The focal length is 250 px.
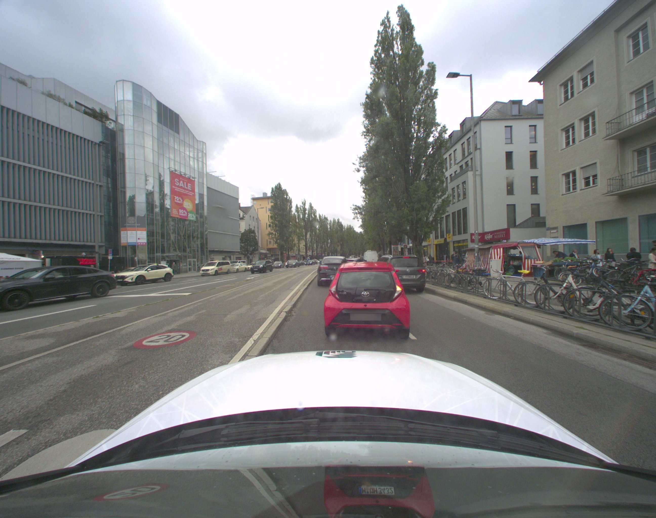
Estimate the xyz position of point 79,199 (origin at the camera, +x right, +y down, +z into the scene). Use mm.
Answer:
(-31210, -7076, 30314)

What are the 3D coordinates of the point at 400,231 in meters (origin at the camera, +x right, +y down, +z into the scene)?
(8.49, -3.29, 30.95)

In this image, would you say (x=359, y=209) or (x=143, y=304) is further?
(x=359, y=209)

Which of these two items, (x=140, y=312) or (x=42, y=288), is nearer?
(x=140, y=312)

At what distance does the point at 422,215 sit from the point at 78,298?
26501mm

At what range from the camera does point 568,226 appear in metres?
21.3

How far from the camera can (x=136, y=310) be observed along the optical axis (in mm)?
7415

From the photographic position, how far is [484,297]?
8.31 metres

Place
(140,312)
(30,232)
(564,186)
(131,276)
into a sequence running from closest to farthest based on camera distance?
(140,312) → (131,276) → (564,186) → (30,232)

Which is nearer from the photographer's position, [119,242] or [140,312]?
[140,312]

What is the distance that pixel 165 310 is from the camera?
23.7 feet

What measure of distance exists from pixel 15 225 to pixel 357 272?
39.0 m

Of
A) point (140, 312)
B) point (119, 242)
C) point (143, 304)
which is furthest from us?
point (119, 242)

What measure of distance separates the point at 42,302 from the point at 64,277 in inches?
46.4

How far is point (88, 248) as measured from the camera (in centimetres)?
3176

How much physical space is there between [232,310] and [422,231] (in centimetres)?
2408

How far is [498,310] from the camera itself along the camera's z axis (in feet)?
21.6

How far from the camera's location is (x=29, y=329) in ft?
20.1

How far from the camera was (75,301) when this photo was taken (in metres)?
11.0

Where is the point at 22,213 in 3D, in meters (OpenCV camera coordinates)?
(-32.26, -4.49, 25.57)

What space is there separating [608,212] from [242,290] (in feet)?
84.4

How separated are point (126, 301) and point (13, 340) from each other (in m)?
5.97

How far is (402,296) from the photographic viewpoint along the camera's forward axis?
31.4ft
